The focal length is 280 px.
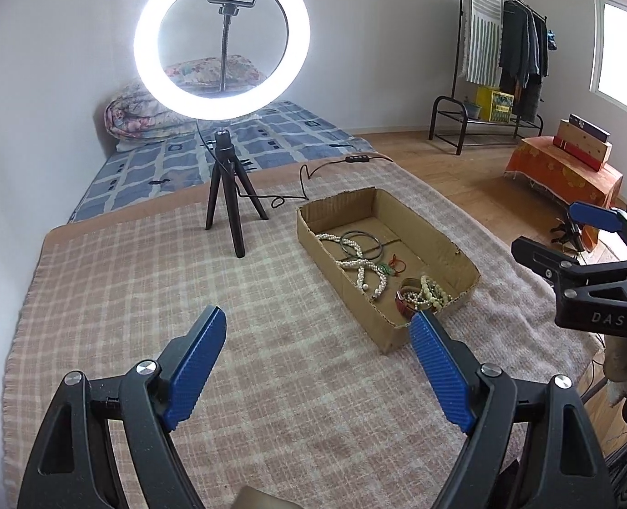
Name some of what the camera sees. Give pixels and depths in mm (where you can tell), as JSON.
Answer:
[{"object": "cream bead bracelet", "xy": [432, 291]}, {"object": "pearl necklace", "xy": [362, 266]}, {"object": "black tripod", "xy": [233, 208], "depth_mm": 438}, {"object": "shallow cardboard box", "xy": [432, 242], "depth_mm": 412}]

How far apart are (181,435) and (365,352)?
239 millimetres

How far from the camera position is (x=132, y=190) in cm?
67.6

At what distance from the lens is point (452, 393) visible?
0.07 meters

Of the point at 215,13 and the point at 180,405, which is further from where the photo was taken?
the point at 215,13

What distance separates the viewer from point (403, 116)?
77.54 inches

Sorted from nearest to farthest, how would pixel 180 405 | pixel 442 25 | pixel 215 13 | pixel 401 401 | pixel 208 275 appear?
pixel 180 405 < pixel 401 401 < pixel 208 275 < pixel 215 13 < pixel 442 25

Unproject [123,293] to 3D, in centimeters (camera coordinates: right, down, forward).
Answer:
(-31.0, 6.8, 38.0)

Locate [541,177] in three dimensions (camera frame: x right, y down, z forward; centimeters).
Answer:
(136.4, -43.7, 122.0)

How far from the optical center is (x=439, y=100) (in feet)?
5.54

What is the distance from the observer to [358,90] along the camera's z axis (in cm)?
171.2

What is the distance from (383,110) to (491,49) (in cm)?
106.4

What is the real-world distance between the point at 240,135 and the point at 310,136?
0.28 m

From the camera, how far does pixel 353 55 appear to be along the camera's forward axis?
152.4cm

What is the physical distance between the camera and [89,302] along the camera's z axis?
0.36 meters

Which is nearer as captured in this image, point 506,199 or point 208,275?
point 208,275

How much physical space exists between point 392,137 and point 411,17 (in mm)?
1002

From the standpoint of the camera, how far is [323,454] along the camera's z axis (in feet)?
0.76
